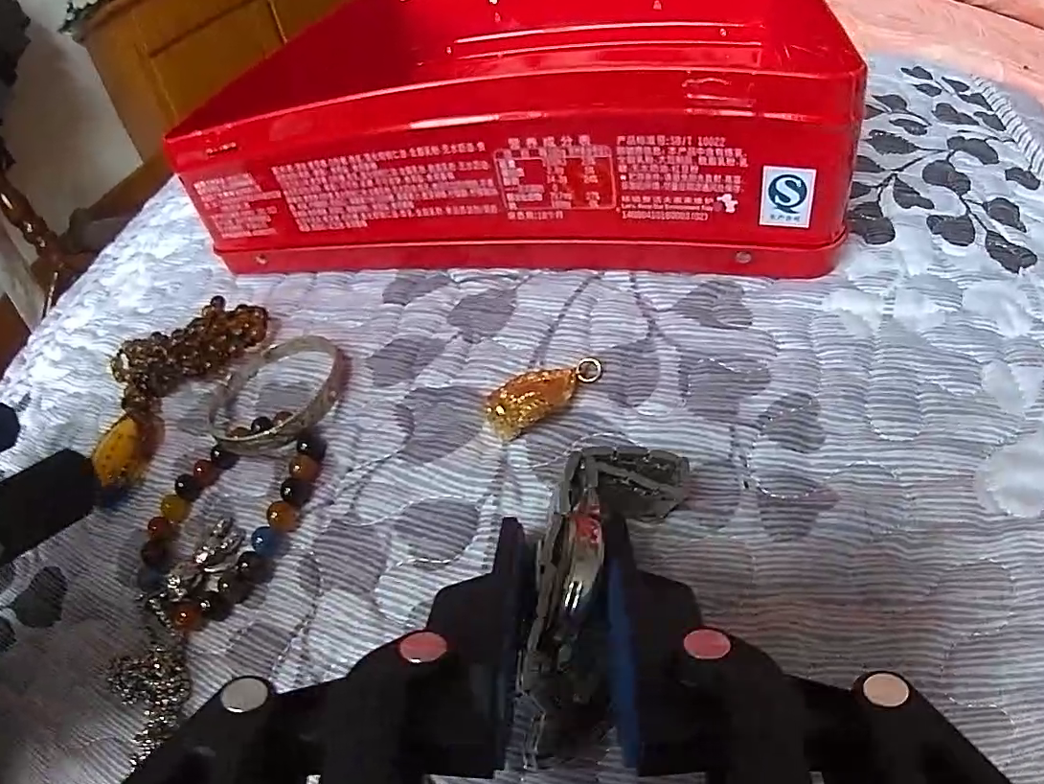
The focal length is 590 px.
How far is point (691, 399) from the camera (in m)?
0.15
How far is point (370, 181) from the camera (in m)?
0.17
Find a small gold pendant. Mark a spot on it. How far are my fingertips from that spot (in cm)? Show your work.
Where the fingertips would meet: pixel (566, 545), depth ≈ 12.9 cm
Small gold pendant: pixel (532, 393), depth ≈ 15.2 cm
Ahead = object depth - fingertip depth = 15.2 - 12.9 = 2.3 cm
Right of the fingertips ≈ -0.9 cm
Down from the fingertips ≈ -3.4 cm
Straight-line distance = √(ahead² + right² + down²) = √(2.3² + (-0.9)² + (-3.4)²) = 4.2 cm
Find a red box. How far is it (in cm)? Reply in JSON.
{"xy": [611, 107], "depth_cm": 14.1}
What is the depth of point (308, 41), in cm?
25.1
